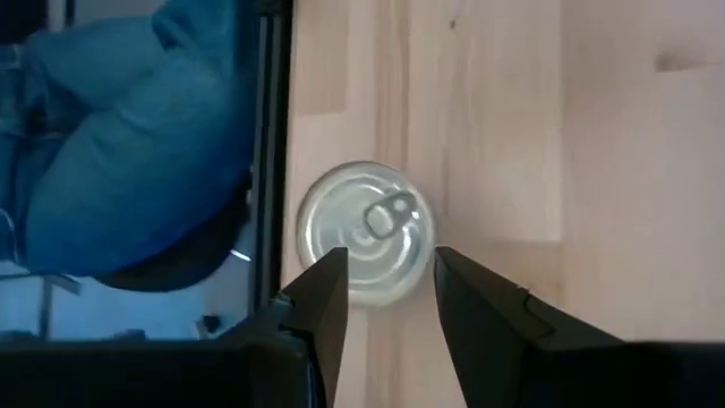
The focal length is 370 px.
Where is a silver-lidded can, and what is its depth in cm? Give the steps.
Location: (366, 214)
Edges: (312, 188), (422, 273)
Size in pixels = sqrt((422 - 312)**2 + (273 - 188)**2) = 139 px
True size ~ 8.2 cm
Distance = focal length * true size / size in pixels = 370 * 8.2 / 139 = 21.8 cm
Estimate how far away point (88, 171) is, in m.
0.416
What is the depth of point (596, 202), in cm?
21.0
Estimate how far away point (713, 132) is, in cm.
19.3
